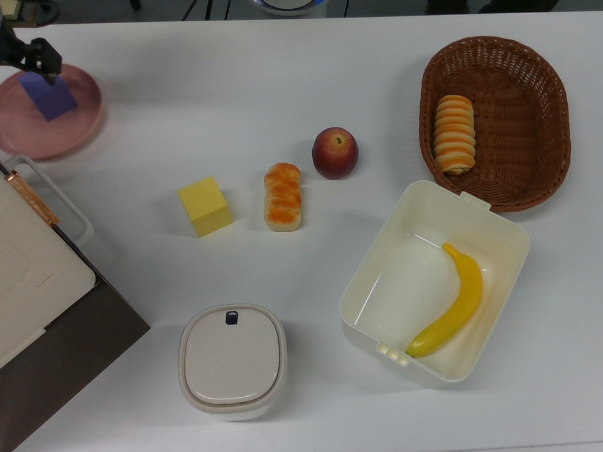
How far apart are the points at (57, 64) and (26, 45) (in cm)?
5.2
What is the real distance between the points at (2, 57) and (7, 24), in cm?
4.4
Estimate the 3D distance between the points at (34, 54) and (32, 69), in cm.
2.9
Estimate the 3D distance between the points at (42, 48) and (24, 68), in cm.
4.9
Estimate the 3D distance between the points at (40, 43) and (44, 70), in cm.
5.5
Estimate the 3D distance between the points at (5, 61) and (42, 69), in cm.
5.2
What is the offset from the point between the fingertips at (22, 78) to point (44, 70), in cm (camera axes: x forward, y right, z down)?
-4.6, 5.8, 0.1
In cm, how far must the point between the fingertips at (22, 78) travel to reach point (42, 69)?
7.4
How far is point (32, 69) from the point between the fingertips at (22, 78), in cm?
7.7
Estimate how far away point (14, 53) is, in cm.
77.9
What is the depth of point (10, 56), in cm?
78.8
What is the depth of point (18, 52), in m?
0.78
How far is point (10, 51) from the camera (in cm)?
76.3
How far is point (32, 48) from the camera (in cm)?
78.4
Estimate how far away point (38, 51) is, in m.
0.78
